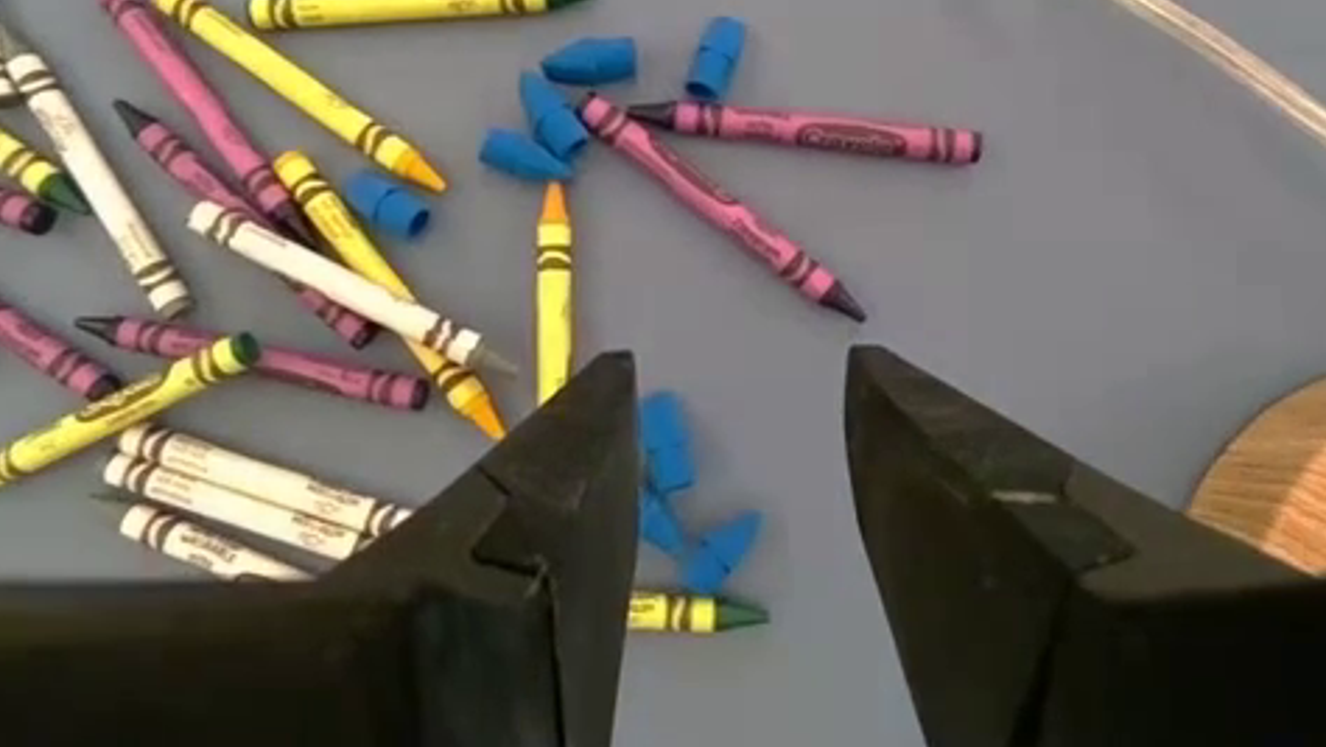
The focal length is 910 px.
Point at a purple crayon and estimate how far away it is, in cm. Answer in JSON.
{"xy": [614, 127], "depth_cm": 23.4}
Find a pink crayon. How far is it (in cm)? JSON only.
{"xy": [787, 127], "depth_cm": 23.5}
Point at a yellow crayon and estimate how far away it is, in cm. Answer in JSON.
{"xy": [241, 46], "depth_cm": 23.5}
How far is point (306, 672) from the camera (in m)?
0.04
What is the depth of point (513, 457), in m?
0.08
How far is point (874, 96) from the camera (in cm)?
24.1
